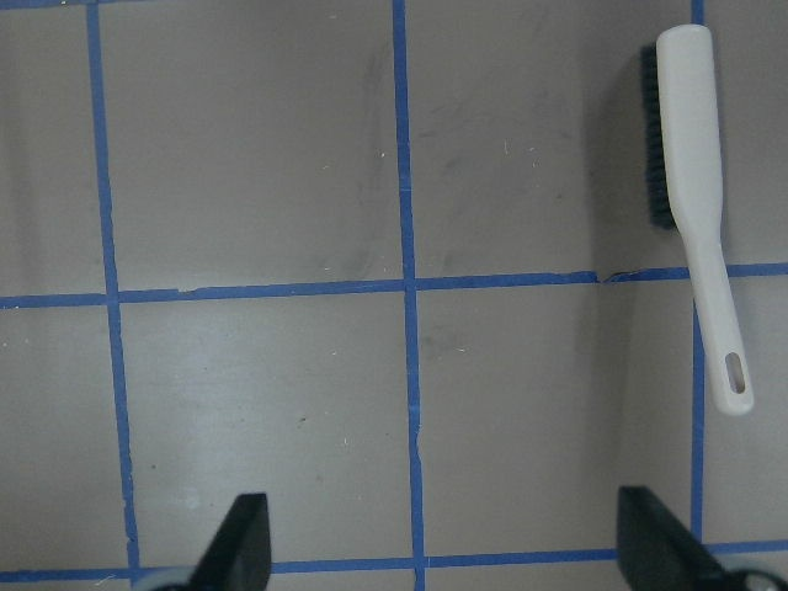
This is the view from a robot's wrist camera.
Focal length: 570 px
I'm curious how long the brush handle at (727, 362) is. In inches, please. Number only. 5
How far is the brush handle at (727, 362) from me, looking through this camera in inches? Number only. 16
